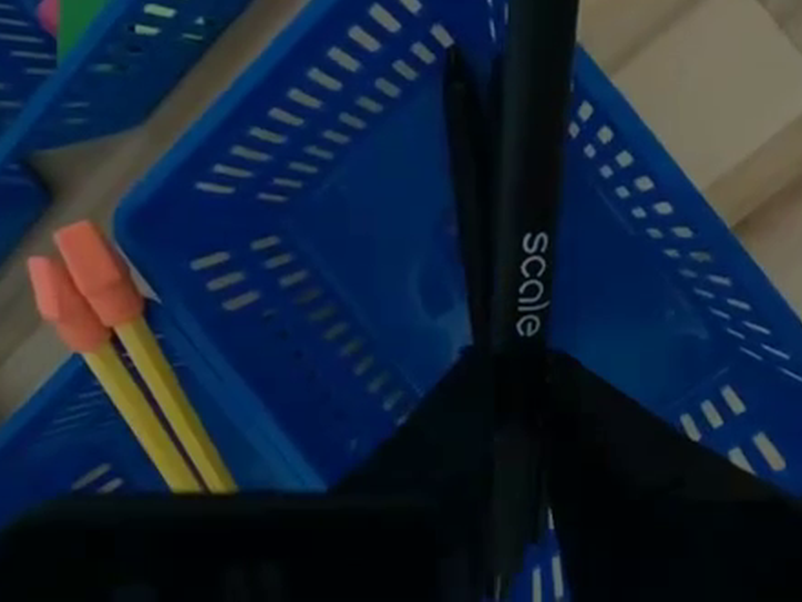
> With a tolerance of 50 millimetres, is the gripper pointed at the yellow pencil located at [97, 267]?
No
